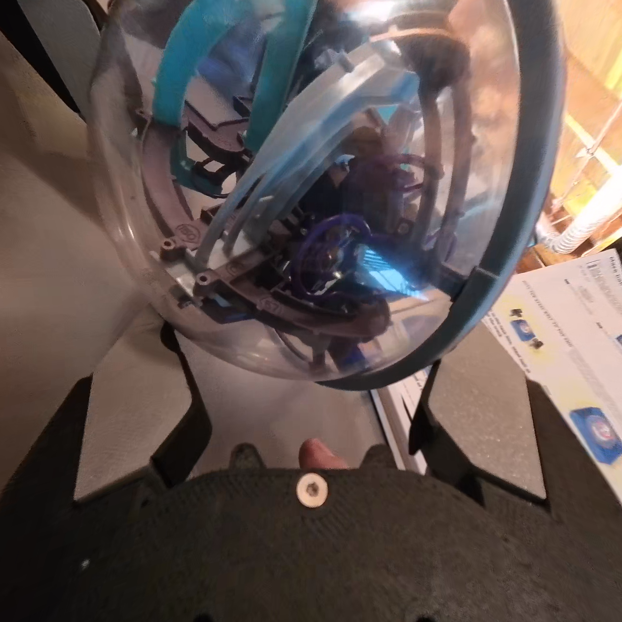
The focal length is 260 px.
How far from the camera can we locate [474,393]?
0.075 m

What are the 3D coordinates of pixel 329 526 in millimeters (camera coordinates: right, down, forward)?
(3, 37, 45)

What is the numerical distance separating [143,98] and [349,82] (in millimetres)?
61

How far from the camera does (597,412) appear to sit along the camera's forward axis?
0.312 m

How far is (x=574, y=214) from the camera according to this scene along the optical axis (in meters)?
4.009

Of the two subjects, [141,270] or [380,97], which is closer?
[380,97]

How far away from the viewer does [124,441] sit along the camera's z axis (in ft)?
0.201

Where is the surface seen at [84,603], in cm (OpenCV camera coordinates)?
(-3.2, 4.2, 3.7)

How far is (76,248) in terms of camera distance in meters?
0.139

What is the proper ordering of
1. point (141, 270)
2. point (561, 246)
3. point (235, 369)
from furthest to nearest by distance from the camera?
1. point (561, 246)
2. point (235, 369)
3. point (141, 270)

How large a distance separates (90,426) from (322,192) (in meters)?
0.086

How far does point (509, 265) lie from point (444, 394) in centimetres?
3.8

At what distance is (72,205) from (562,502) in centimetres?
22.9

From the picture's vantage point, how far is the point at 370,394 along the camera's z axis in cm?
39.2

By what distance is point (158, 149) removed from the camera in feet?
0.279

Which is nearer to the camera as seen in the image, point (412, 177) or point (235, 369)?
point (412, 177)

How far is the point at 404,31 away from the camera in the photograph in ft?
0.209

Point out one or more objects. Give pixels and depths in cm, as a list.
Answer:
- printed sheet (572, 303): 37.6 cm
- maze ball (319, 188): 7.6 cm
